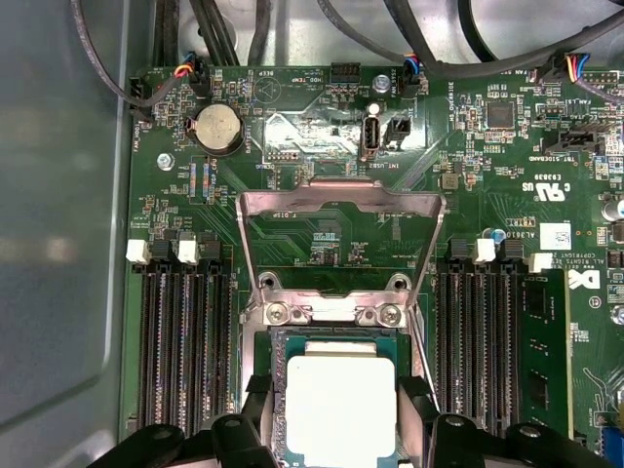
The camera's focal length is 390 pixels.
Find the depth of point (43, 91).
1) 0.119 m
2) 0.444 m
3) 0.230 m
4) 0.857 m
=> 1
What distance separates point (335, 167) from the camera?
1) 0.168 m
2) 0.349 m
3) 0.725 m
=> 1
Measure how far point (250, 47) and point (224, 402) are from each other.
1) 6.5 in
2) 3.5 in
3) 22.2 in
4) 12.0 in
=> 1
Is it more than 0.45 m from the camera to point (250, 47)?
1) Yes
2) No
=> 2
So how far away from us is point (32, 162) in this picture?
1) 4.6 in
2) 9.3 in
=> 1
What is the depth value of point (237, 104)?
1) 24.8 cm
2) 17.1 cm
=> 2
